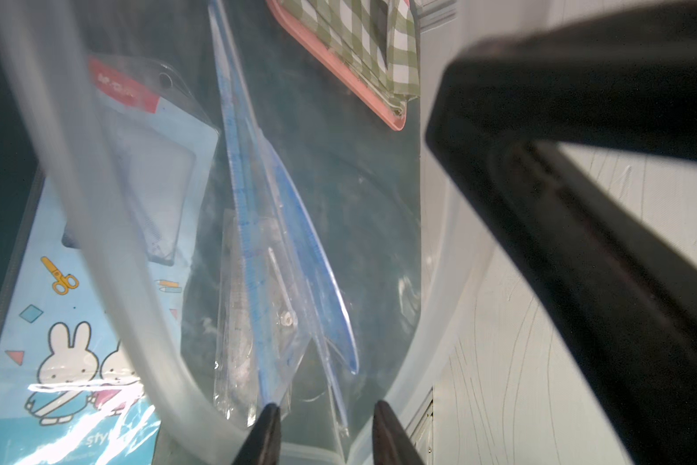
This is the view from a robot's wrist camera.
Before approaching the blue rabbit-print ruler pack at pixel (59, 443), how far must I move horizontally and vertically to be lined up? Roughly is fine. Left by 13 centimetres and down by 6 centimetres.
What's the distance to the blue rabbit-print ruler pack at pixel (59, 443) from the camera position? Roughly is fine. 15 centimetres.
